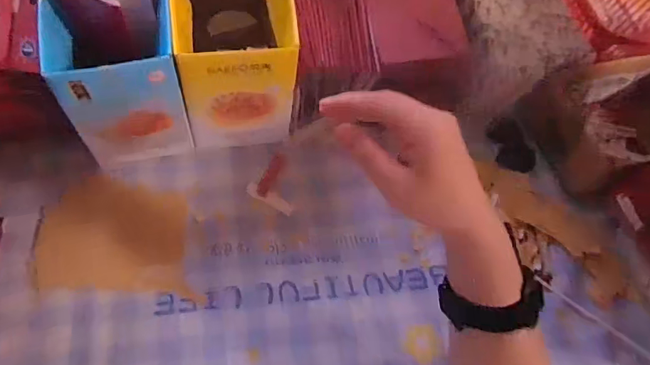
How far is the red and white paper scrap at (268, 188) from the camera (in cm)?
52.6
